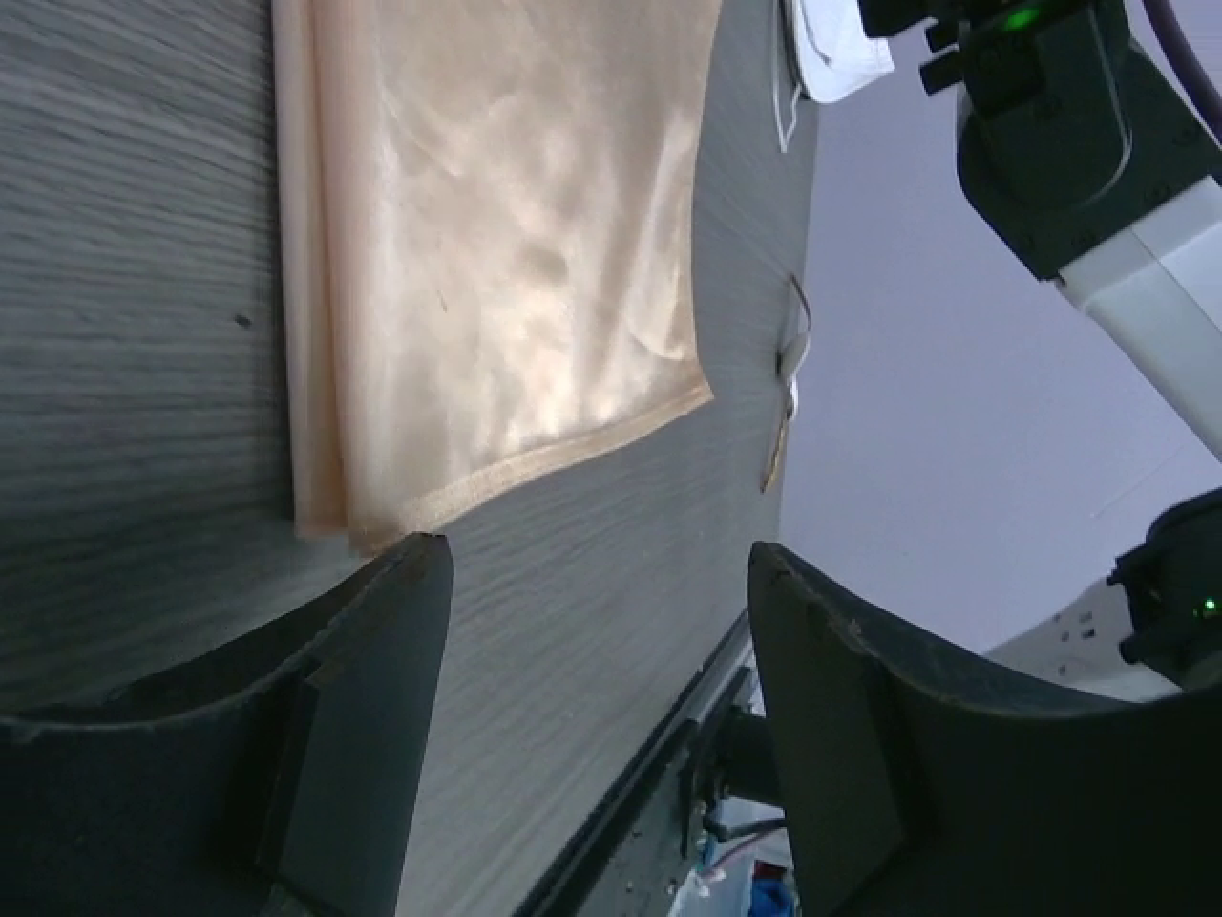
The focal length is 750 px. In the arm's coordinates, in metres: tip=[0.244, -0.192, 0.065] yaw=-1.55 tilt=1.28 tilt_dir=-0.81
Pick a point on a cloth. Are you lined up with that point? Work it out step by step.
Cloth: at (489, 153)
Going straight down, the gripper lands at: (402, 531)
Error right in the image ≈ 0.049 m
Error up in the image ≈ 0.090 m
Image right, in the arm's axes = (cos(yaw), sin(yaw)) = (cos(-1.55), sin(-1.55)) = (0.021, -1.000)
Image up, in the arm's axes = (-sin(yaw), cos(yaw)) = (1.000, 0.021)
Move = error right · image right + error up · image up = 0.049 · (0.021, -1.000) + 0.090 · (1.000, 0.021) = (0.091, -0.047) m
New position = tip + move = (0.244, -0.192) + (0.091, -0.047) = (0.335, -0.239) m
Length of the move = √(0.091² + (-0.047)²) = 0.102 m
Lined up (within 0.02 m)? 0.102 ≥ 0.02, so no
